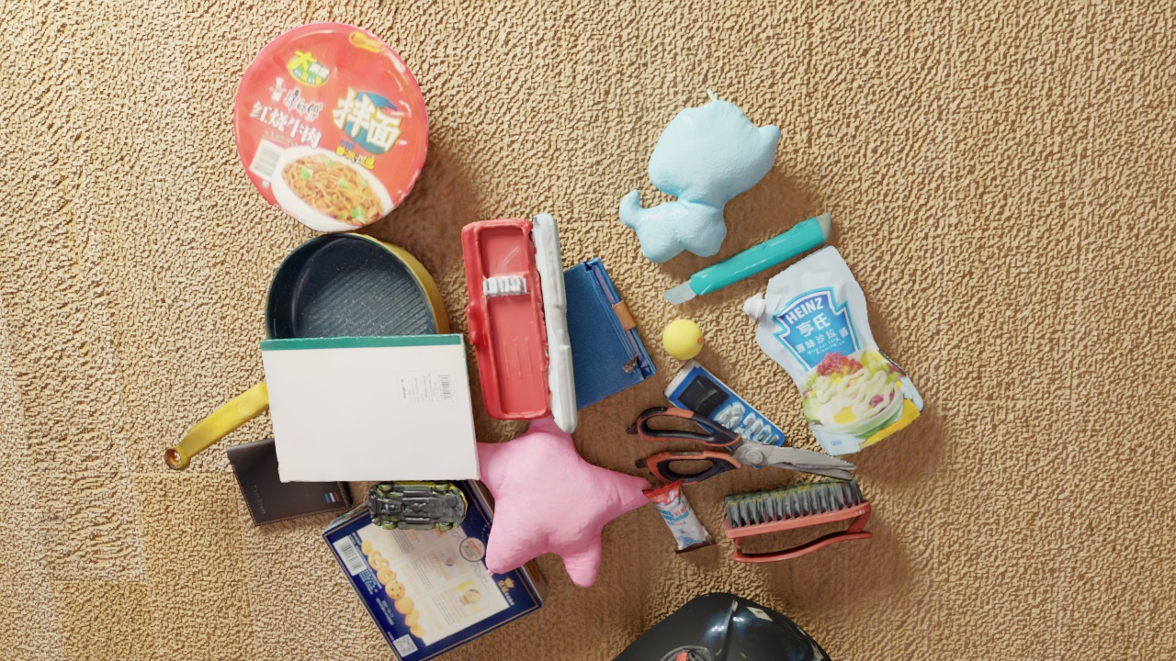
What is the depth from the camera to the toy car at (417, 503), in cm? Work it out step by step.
Edge pixels: (367, 504), (467, 506)
Actual size across the line of sight ≈ 10.0 cm
Size in the image = √((467 − 367)² + (506 − 504)²) = 100 px
Focal length ≈ 840 px
Depth = focal length × actual size / size in the image = 840 × 10.0 / 100 = 84.0 cm
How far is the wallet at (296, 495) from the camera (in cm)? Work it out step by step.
Edge pixels: (245, 502), (348, 484)
Actual size across the line of sight ≈ 11.5 cm
Size in the image = √((348 − 245)² + (502 − 484)²) = 105 px
Depth = focal length × actual size / size in the image = 840 × 11.5 / 105 = 92.0 cm
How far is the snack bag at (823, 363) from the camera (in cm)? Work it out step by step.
Edge pixels: (784, 270), (879, 441)
Actual size across the line of sight ≈ 19.1 cm
Size in the image = √((879 − 784)² + (441 − 270)²) = 196 px
Depth = focal length × actual size / size in the image = 840 × 19.1 / 196 = 81.9 cm
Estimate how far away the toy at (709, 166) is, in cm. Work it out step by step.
Edge pixels: (742, 111), (647, 258)
Actual size across the line of sight ≈ 16.7 cm
Size in the image = √((742 − 647)² + (258 − 111)²) = 175 px
Depth = focal length × actual size / size in the image = 840 × 16.7 / 175 = 80.2 cm
